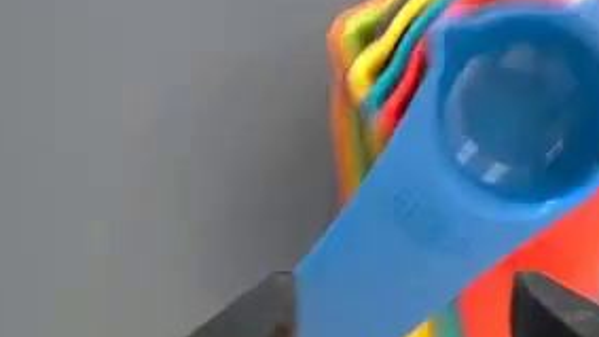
1. How far back from the lens is the surface at (502, 1), in centimetres?
17.1
2. What's the depth to the surface at (9, 333), in centimetres?
25.6
3. what is distance of the surface at (314, 43) to the camera
Use centimetres.
25.0
4. From this vantage point, how far off is the surface at (386, 240), in centimetres?
17.3
